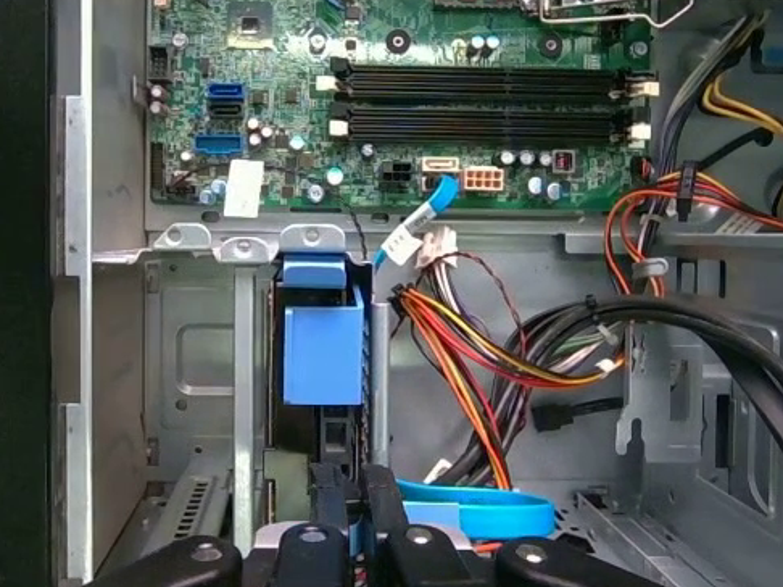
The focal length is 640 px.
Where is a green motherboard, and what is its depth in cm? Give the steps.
Position in the image: (339, 4)
Opposite edges: (149, 31), (648, 31)
Apparent size = 648 - 149 = 499 px
Real size ≈ 24.1 cm
Distance from the camera = focal length × real size / apparent size = 640 × 24.1 / 499 = 30.9 cm
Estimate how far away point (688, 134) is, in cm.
32.1
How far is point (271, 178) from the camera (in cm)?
30.7
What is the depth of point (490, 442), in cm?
25.3
